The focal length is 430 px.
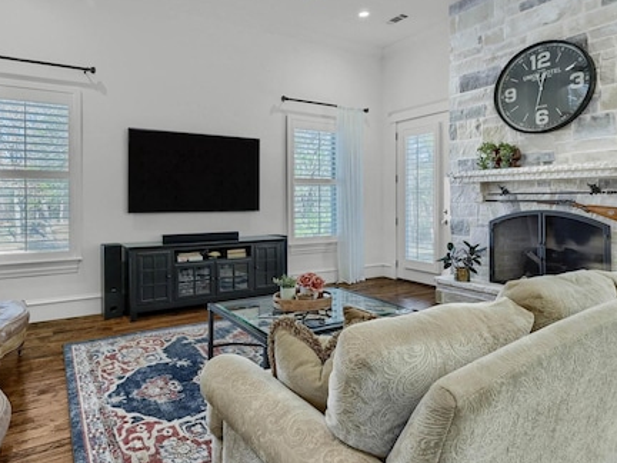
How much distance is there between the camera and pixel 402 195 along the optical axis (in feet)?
20.0

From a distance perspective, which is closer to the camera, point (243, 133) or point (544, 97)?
point (544, 97)

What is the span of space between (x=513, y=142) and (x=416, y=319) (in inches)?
147

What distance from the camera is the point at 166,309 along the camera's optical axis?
166 inches

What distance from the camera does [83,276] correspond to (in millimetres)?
4026

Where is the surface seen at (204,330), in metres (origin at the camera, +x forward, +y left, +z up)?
(3.73, 0.92, -0.87)

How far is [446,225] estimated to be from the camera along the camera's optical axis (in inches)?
212

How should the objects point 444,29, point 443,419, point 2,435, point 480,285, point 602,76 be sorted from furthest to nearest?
point 444,29, point 480,285, point 602,76, point 2,435, point 443,419

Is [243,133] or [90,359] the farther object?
[243,133]

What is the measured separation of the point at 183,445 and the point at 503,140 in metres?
3.90

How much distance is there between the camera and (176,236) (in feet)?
14.1

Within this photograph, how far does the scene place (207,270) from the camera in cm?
443

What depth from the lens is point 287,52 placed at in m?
5.21

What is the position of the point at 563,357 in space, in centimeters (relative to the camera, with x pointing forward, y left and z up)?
(117, -62, -31)

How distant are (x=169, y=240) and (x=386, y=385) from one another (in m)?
3.56

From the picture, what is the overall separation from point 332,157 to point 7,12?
390 cm

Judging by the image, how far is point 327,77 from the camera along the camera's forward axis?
5607 millimetres

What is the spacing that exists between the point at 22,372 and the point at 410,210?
478cm

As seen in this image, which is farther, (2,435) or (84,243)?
(84,243)

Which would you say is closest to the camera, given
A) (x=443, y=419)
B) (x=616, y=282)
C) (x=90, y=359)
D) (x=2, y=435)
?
(x=443, y=419)

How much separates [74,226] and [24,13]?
2026 millimetres

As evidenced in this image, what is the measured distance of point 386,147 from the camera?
6175 mm

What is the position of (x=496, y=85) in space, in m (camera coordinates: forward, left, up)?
(4.37, -1.83, 1.45)
